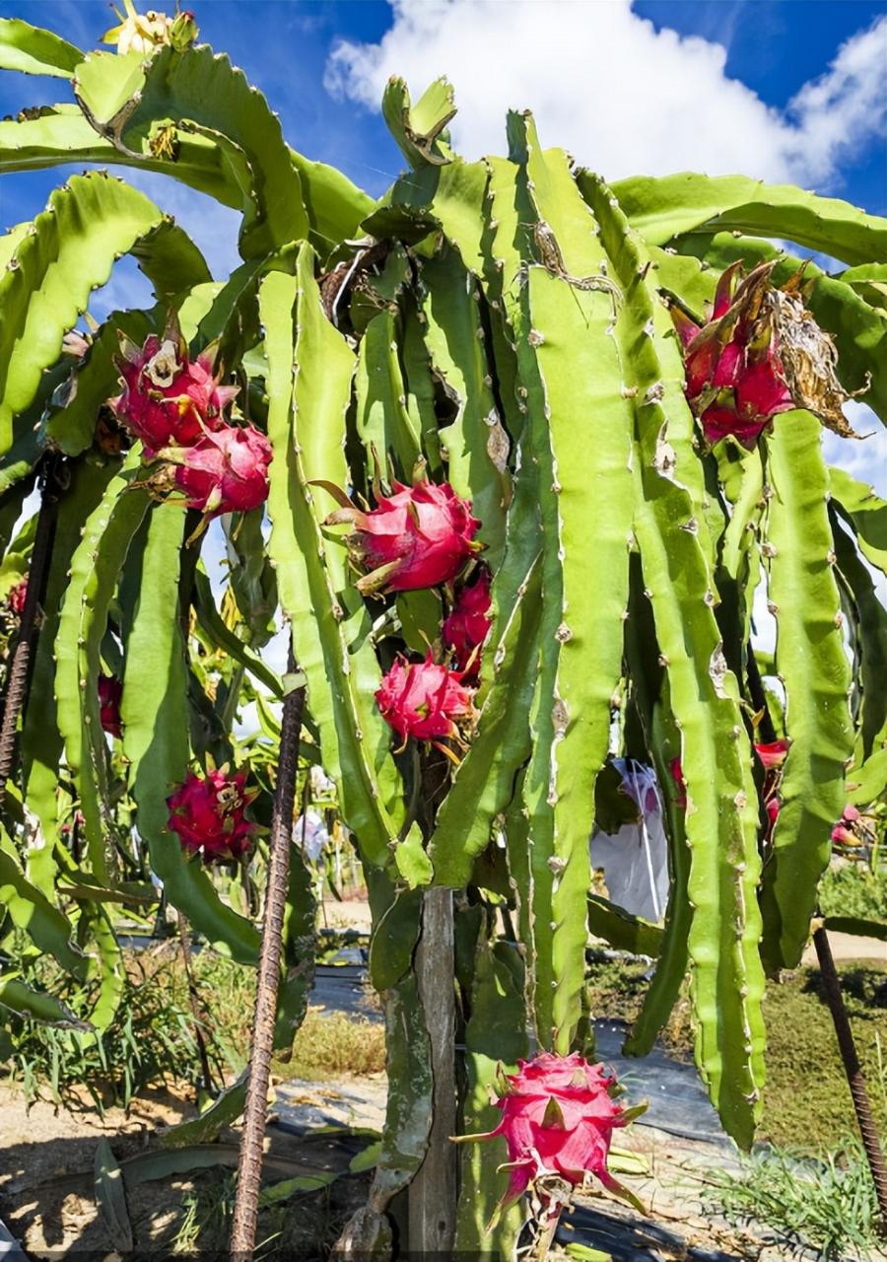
What distance is the ripe dragon fruit on stem located at (757,357) from the camera at?
=> 34.2 inches
